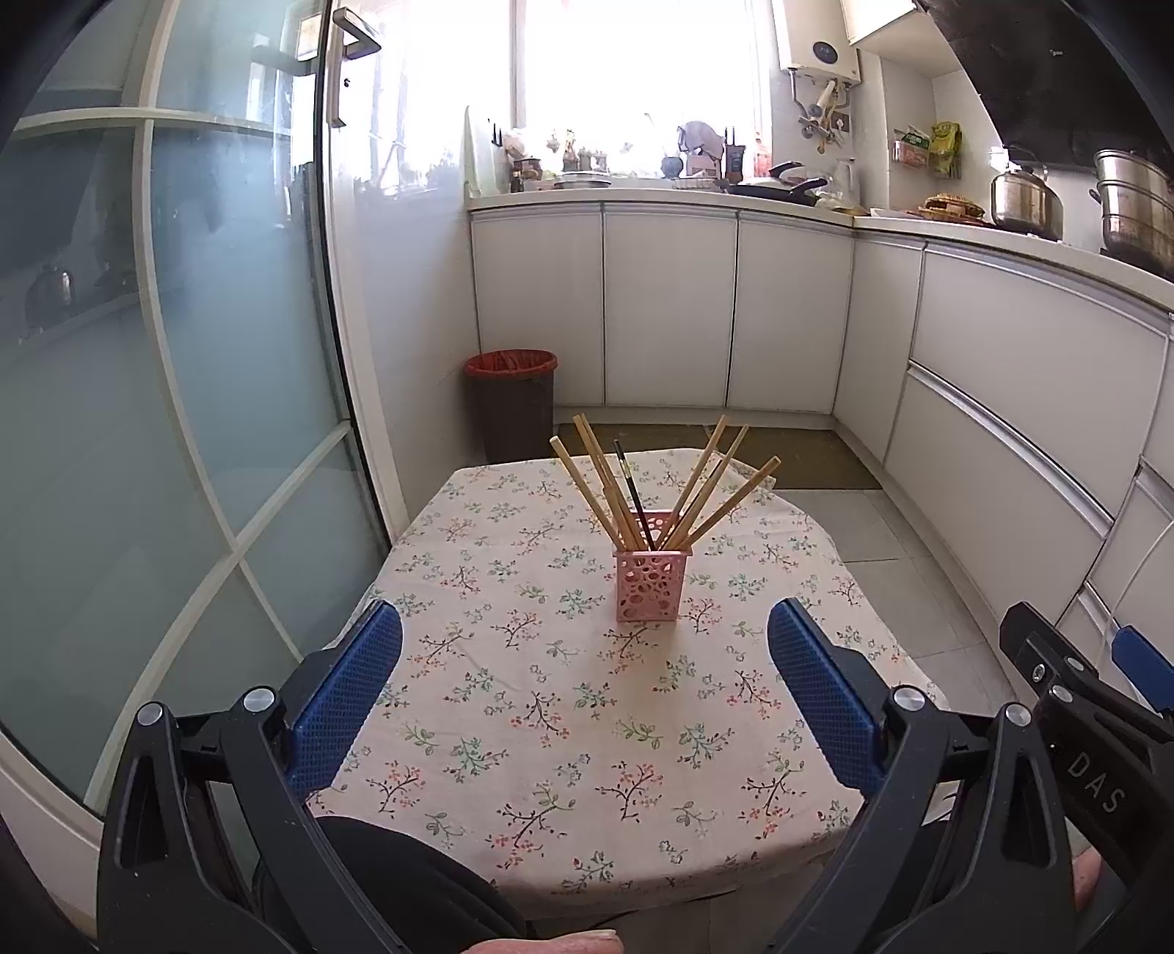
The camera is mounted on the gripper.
How should the pink holder seen at (650, 577) be displaced, using the camera's left/right, up/down and forward/back directions, so that it sits where the dark bin seen at (511, 385) is?
[A] 0.26 metres to the right, 0.35 metres up and 0.71 metres forward [B] 0.26 metres to the right, 0.35 metres down and 0.71 metres forward [C] 0.26 metres to the left, 0.35 metres up and 0.71 metres forward [D] 0.26 metres to the left, 0.35 metres down and 0.71 metres forward
C
Measured from the camera, is the dark bin seen at (511, 385) closer or farther than the cloth seen at (585, 759)?
[A] farther [B] closer
A
Select down or up: on screen, which way is the cloth seen at (585, 759) from the pink holder seen at (650, 577)?
[A] up [B] down
B
Would the pink holder seen at (650, 577) be too wide for fingers opened to 0.1 metres?
[A] Yes [B] No
B
